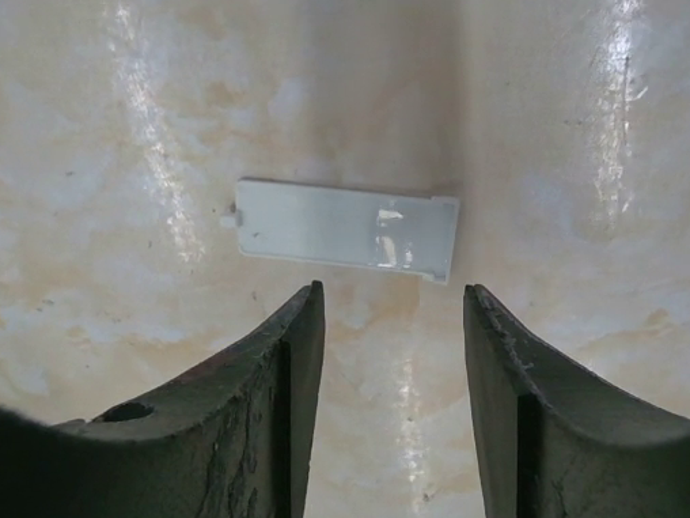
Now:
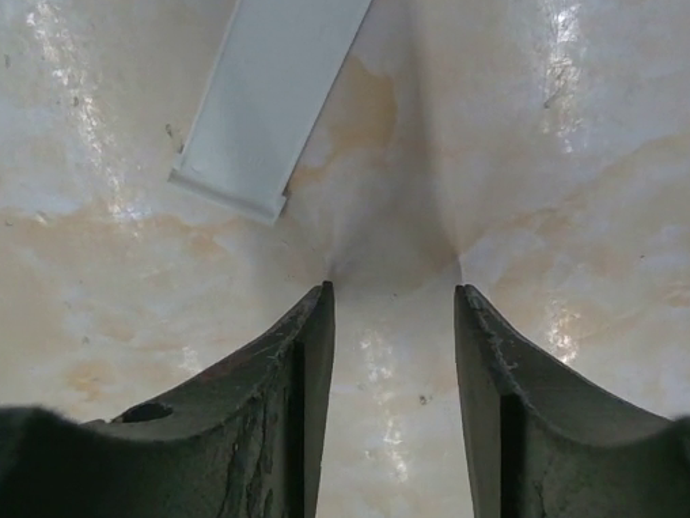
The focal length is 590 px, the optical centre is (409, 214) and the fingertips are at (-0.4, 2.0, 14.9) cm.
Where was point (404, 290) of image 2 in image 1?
[416, 416]
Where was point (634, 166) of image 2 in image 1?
[600, 348]
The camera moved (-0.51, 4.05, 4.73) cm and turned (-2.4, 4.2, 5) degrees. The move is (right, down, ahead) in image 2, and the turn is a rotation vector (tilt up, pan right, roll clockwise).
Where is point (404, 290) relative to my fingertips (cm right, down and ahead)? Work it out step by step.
Match in image 1: (416, 416)
Lens distortion: small
Without the rotation = (416, 416) rotated by (2.4, -4.2, -5) degrees = (389, 389)
Parallax in y = 389 - 290 = 99 px
Pixels from centre = 389 - 214 = 175 px
Depth = (focal length × move down - pixels from centre × move ahead) / parallax = (590 × 4.05 - 175 × 4.73) / 99 = (2389.5 - 827.75) / 99 = 1561.75 / 99 = 15.8 cm
Right of the camera = (x - centre x) × depth / focal length = (404 - 409) × 15.8 / 590 = -0.1 cm
Down from the camera = (y - centre y) × depth / focal length = (290 - 214) × 15.8 / 590 = 2.0 cm
Offset = (right, down, depth) - fingertips = (-0.1, 2.0, 15.8) - (-0.4, 2.0, 14.9) = (0.3, 0.0, 0.9) cm
If I closed now, would that point be between the fingertips? maybe
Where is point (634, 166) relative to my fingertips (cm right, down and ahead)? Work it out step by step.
Match in image 1: (600, 348)
Lens distortion: small
Without the rotation = (600, 348) rotated by (2.4, -4.2, -5) degrees = (561, 305)
Parallax in y = 305 - 166 = 139 px
Pixels from centre = 305 - 214 = 91 px
Depth = (focal length × move down - pixels from centre × move ahead) / parallax = (590 × 4.05 - 91 × 4.73) / 139 = (2389.5 - 430.43) / 139 = 1959.07 / 139 = 14.1 cm
Right of the camera = (x - centre x) × depth / focal length = (634 - 409) × 14.1 / 590 = 5.4 cm
Down from the camera = (y - centre y) × depth / focal length = (166 - 214) × 14.1 / 590 = -1.1 cm
Offset = (right, down, depth) - fingertips = (5.4, -1.1, 14.1) - (-0.4, 2.0, 14.9) = (5.8, -3.1, -0.8) cm
If I closed now, would that point be between the fingertips? no
